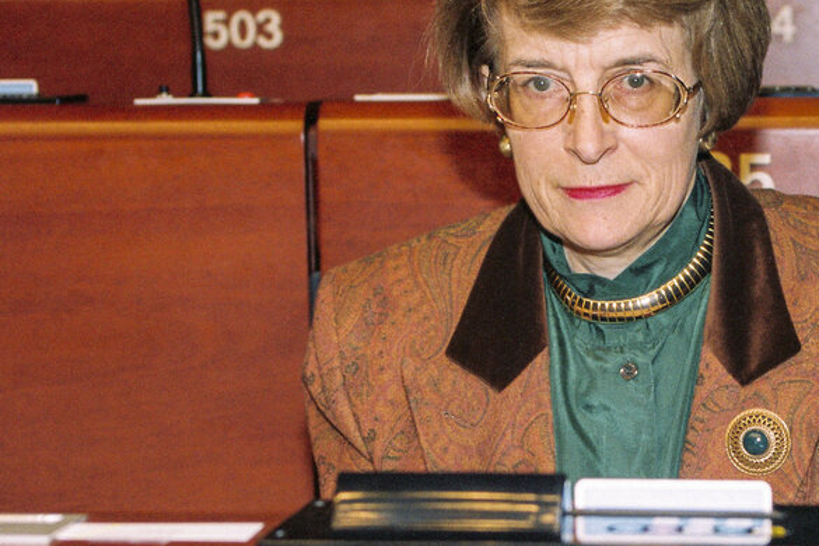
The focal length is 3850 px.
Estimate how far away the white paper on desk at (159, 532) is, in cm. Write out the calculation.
Endpoints: (53, 535), (261, 532)
Actual span ≈ 11.8 cm
Apparent span = √((261 − 53)² + (535 − 532)²) = 208 px
Distance = focal length × actual span / apparent span = 3850 × 11.8 / 208 = 218.4 cm
